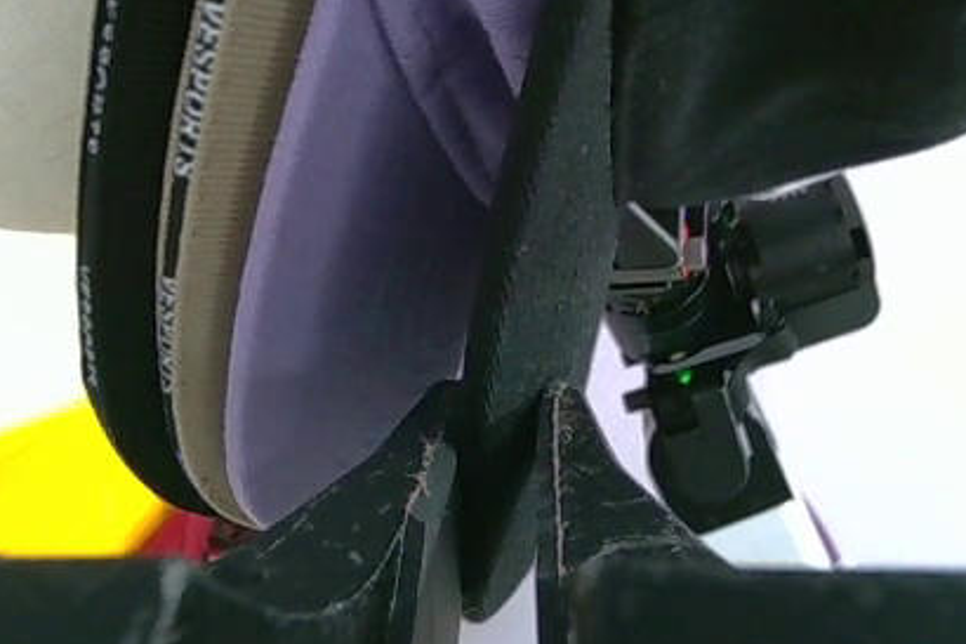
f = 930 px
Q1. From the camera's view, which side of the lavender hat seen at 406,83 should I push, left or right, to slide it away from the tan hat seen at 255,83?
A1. Left.

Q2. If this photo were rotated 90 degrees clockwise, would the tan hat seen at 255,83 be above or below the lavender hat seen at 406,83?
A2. Above.

